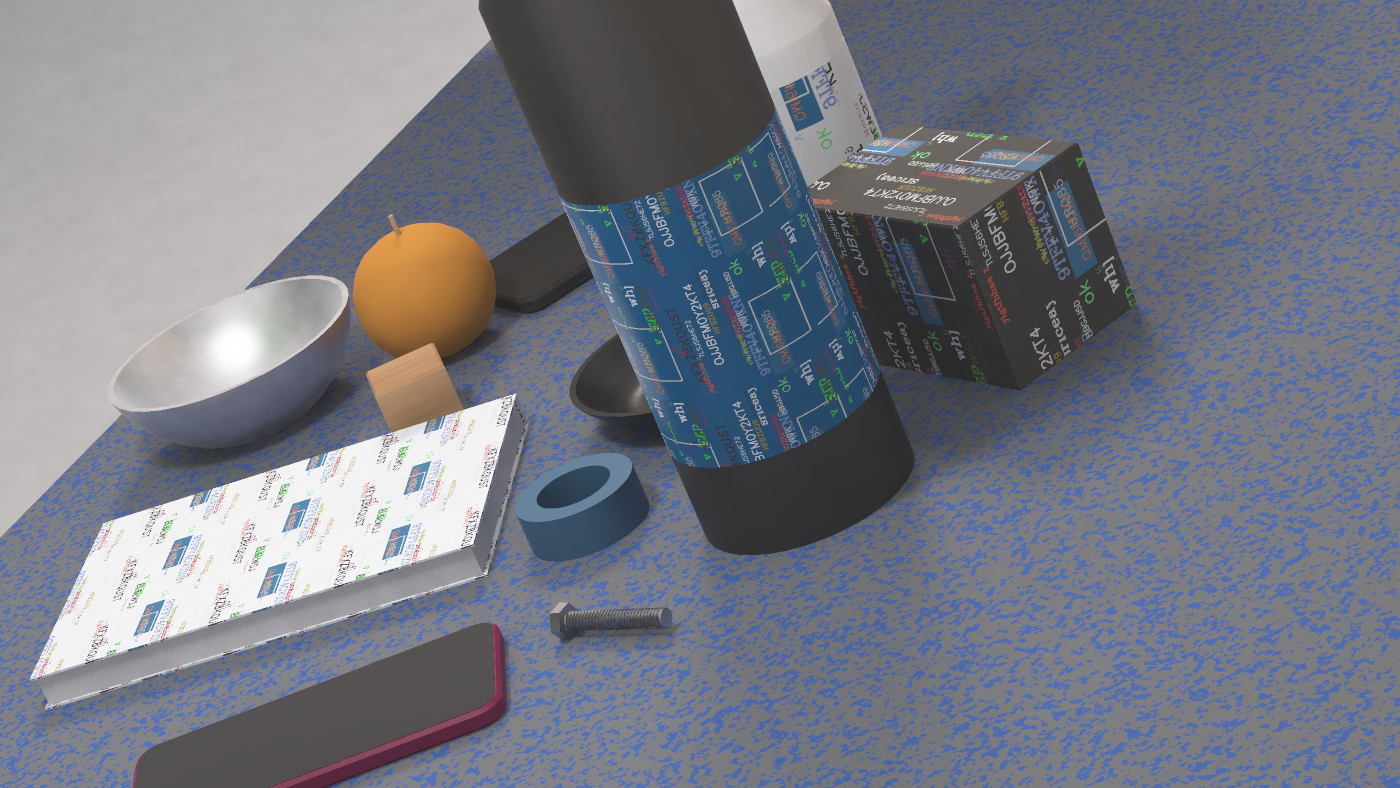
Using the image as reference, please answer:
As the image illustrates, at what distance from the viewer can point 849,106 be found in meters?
1.631

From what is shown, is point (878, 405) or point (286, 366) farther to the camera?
point (286, 366)

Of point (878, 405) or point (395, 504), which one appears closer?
point (878, 405)

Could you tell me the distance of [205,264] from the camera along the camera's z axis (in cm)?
424.6

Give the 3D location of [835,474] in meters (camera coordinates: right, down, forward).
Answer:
(0.051, 0.031, 1.432)

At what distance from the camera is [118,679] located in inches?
61.45

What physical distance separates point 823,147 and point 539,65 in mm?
282

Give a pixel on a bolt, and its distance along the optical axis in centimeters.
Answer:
(610, 619), 142.9 centimeters

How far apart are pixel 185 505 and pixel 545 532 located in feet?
0.760

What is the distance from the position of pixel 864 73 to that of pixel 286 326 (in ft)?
1.035

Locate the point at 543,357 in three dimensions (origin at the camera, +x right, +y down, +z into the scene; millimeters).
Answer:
(-71, -16, 1706)

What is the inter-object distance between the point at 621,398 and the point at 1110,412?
0.839 feet

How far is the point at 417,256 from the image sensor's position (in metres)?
1.718

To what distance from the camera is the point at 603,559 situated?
1496 millimetres

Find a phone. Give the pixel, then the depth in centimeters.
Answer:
(344,721), 143.6 centimeters

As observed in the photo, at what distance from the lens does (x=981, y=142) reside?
1.528m

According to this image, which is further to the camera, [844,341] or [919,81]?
[919,81]

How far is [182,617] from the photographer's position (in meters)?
1.560

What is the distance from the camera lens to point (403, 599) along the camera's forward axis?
5.023 ft
